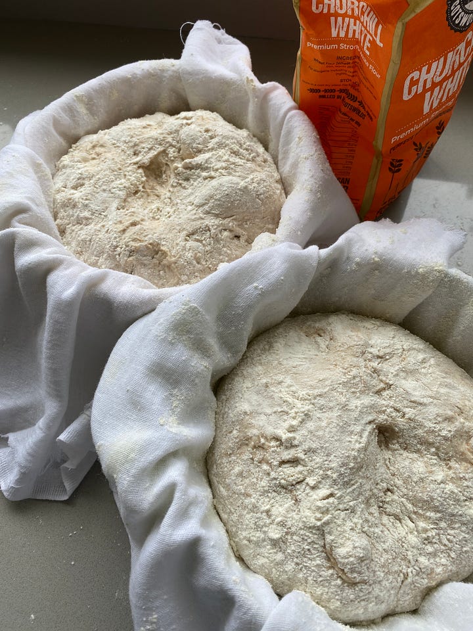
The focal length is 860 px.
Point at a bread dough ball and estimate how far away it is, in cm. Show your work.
Pixel: (166, 196)
Edges: (54, 206), (282, 186)
Apparent size = sqrt((282 - 54)^2 + (206 - 186)^2) = 229 px
Physical size ≈ 19.5 cm
Distance from the camera = focal length * physical size / apparent size = 860 * 19.5 / 229 = 73.2 cm
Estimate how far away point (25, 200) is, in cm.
69.8
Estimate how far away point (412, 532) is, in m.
0.600
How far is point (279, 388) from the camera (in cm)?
63.0
